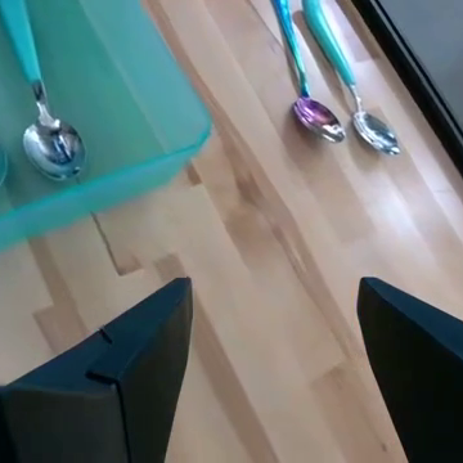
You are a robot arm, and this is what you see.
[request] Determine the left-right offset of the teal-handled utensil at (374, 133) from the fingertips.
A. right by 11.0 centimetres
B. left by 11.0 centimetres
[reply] A.
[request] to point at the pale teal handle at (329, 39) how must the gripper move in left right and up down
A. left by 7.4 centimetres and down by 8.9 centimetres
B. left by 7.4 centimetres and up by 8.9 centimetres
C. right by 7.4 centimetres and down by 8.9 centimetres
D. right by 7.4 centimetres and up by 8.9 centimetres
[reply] D.
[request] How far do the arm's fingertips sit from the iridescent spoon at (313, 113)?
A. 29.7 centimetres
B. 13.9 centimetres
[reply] A.
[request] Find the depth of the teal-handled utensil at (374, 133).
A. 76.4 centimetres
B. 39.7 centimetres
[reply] B.
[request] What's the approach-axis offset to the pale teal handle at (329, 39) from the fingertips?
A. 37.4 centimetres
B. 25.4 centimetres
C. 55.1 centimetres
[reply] A.
